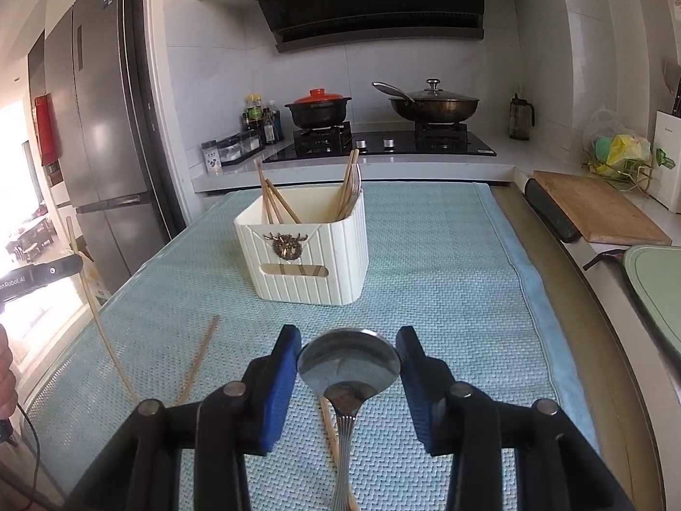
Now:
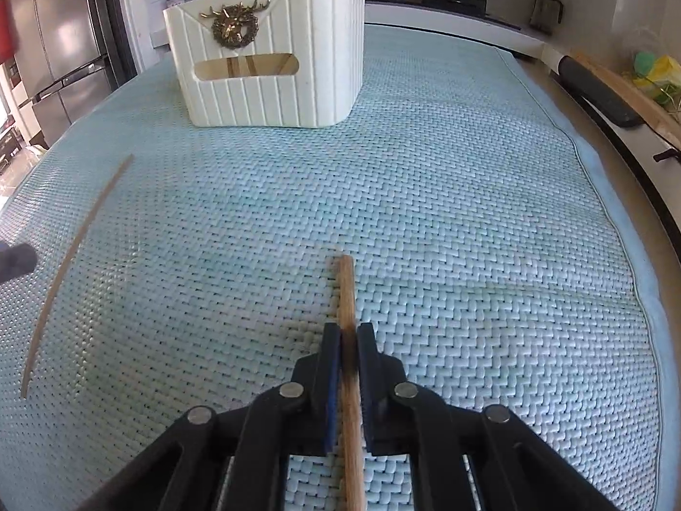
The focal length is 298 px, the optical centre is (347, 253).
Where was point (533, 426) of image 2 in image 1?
hidden
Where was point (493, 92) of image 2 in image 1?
[463, 244]
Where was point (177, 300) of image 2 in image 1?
hidden
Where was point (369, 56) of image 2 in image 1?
[373, 225]
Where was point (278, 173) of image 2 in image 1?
hidden
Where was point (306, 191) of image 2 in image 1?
hidden
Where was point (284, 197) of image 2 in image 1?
hidden
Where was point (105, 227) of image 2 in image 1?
[214, 365]
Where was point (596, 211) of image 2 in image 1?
[526, 329]
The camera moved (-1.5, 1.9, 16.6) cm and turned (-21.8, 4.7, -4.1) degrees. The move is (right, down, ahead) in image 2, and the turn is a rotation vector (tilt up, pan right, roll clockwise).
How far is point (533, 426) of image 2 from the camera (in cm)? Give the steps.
Match in image 1: hidden, so can't triangulate
Depth by eye ≈ 9.8 cm
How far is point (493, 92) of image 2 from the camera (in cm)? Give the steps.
Match in image 1: (463, 244)
Lens distortion: too large to triangulate
Depth by eye ≈ 30.5 cm
